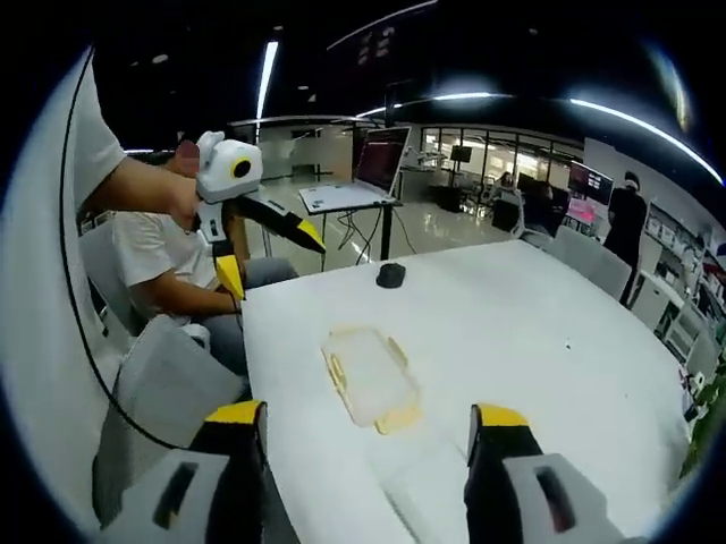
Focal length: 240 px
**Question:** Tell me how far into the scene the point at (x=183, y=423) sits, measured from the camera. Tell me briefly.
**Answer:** Maybe 171 millimeters.

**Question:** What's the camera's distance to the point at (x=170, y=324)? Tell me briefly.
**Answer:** Depth: 219 millimeters.

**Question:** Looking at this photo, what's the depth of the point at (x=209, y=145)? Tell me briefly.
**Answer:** 191 millimeters.

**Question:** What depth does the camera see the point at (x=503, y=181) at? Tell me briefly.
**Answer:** About 3518 millimeters.

